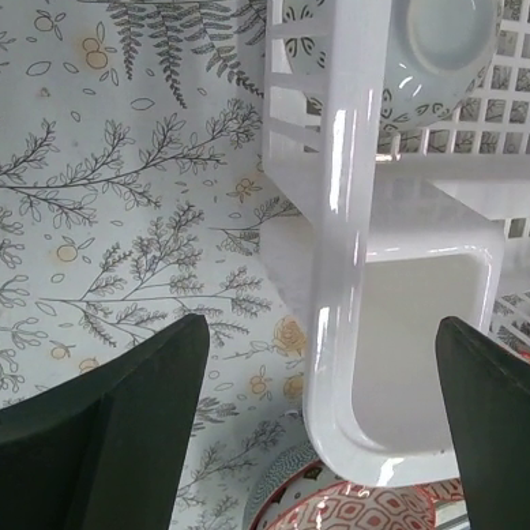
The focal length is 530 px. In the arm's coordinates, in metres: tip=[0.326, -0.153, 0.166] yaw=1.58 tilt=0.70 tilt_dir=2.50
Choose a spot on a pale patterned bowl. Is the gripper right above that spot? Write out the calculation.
Pale patterned bowl: at (446, 10)
Spot straight below the gripper: (299, 306)
Offset right in the picture ≈ 0.104 m
Offset up in the picture ≈ 0.093 m
Picture right, in the arm's axes = (cos(yaw), sin(yaw)) = (cos(1.58), sin(1.58)) = (-0.009, 1.000)
Picture up, in the arm's axes = (-sin(yaw), cos(yaw)) = (-1.000, -0.009)
Move = offset right * picture right + offset up * picture up = 0.104 * (-0.009, 1.000) + 0.093 * (-1.000, -0.009) = (-0.094, 0.103) m
Goal = tip + move = (0.326, -0.153) + (-0.094, 0.103) = (0.232, -0.050) m
Length of the move = sqrt((-0.094)^2 + 0.103^2) = 0.139 m
Lined up (within 0.02 m)? 0.139 >= 0.02, so no
